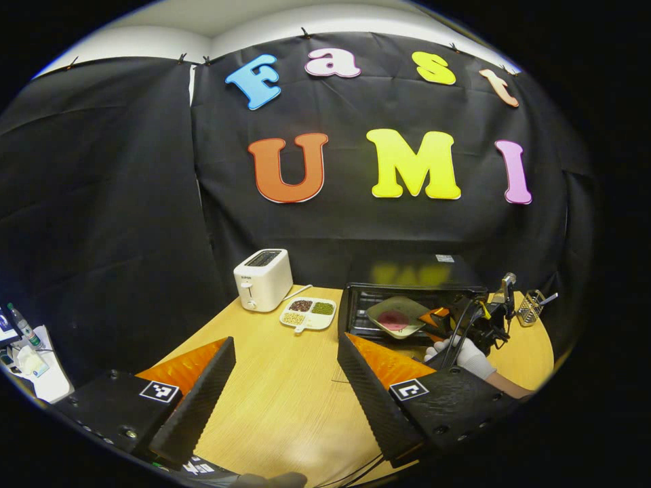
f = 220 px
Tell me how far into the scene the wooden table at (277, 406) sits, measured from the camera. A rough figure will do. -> 28 centimeters
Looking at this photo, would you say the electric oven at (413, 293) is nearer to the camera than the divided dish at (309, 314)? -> Yes
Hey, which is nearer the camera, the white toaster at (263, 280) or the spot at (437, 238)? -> The white toaster at (263, 280)
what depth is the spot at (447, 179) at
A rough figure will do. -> 63 centimeters
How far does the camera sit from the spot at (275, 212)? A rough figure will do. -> 76 centimeters
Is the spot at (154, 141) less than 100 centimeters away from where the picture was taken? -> Yes
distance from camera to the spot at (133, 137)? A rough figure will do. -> 41 centimeters
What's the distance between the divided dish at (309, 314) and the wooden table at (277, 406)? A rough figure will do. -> 31 centimeters
